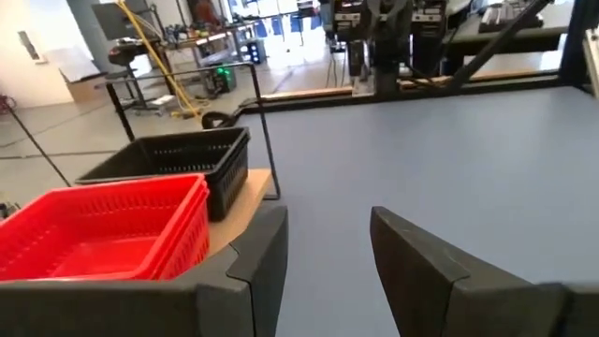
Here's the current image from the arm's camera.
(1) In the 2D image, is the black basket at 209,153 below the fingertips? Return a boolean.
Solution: false
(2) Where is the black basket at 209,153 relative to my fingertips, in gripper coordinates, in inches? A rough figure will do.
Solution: left by 5 in, down by 2 in, forward by 10 in
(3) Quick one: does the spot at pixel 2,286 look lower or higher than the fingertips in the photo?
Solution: lower
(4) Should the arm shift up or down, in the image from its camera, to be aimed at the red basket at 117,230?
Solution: down
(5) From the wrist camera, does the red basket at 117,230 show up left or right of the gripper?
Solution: left
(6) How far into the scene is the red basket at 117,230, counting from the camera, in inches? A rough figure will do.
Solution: 11 in
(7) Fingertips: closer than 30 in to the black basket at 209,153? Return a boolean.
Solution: true
